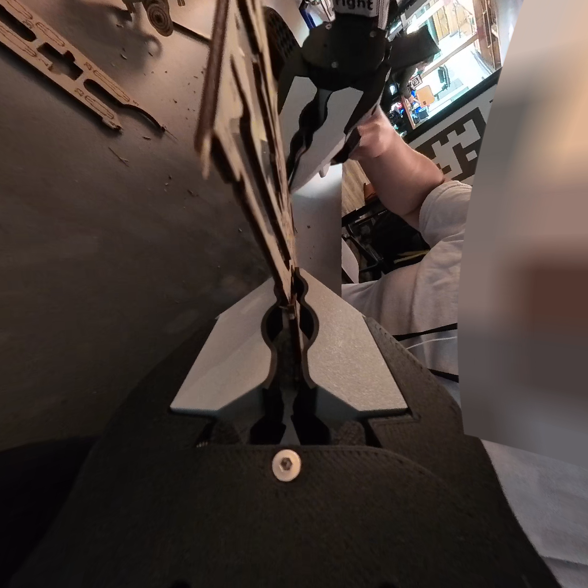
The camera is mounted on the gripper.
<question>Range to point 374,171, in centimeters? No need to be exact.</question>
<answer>38</answer>
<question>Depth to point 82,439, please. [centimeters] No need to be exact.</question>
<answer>9</answer>
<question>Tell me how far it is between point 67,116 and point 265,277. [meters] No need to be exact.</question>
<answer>0.13</answer>
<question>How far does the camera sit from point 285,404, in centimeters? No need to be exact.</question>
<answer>17</answer>
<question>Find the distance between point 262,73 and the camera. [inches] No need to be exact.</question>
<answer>3</answer>
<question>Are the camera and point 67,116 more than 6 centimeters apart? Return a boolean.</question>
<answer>True</answer>
